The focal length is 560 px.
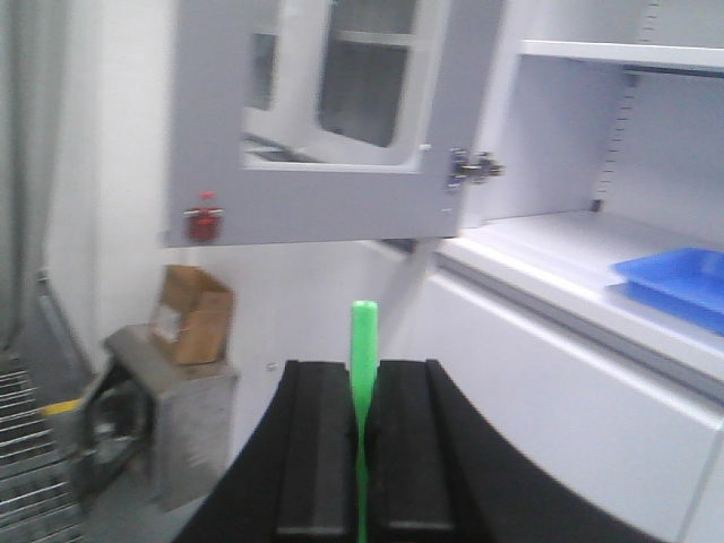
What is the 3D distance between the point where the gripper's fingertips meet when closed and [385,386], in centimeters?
1.9

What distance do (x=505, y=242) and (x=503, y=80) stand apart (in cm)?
23.8

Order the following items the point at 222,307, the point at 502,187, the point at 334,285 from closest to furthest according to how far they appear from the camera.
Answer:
the point at 502,187 < the point at 334,285 < the point at 222,307

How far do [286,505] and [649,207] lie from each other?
1.09 metres

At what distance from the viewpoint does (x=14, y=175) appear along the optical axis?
1.57 metres

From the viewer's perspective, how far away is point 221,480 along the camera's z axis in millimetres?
79

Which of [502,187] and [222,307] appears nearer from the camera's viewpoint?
[502,187]

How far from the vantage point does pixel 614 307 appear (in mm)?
657

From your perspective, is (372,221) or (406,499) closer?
(406,499)

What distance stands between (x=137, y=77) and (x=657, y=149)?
131.2 cm

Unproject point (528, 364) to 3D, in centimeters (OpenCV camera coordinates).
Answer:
(22.1, 14.8, 74.1)

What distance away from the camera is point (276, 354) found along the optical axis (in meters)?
1.31

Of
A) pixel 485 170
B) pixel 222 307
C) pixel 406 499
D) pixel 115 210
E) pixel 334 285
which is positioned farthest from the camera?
pixel 115 210

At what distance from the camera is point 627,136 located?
1.04 metres

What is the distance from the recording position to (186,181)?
621mm

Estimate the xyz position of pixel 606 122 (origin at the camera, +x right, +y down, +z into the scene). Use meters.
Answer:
(0.449, -0.240, 1.032)

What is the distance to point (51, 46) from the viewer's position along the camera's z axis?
1501 millimetres

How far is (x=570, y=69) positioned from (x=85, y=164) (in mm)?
1338

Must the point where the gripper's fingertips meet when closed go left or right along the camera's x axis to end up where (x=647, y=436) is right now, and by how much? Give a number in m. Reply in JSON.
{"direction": "right", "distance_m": 0.315}

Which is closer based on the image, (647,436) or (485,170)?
(647,436)

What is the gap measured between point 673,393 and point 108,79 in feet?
4.95

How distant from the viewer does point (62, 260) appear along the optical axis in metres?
1.80

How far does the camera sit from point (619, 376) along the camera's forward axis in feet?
2.11

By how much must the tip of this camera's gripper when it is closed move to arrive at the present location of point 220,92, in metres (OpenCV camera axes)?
(-0.153, -0.204, 0.486)

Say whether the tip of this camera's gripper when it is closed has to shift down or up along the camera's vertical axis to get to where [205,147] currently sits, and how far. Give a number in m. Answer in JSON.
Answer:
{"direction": "up", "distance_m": 0.147}

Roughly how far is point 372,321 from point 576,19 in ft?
3.06

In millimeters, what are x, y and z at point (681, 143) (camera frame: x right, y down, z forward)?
(551, -190, 971)
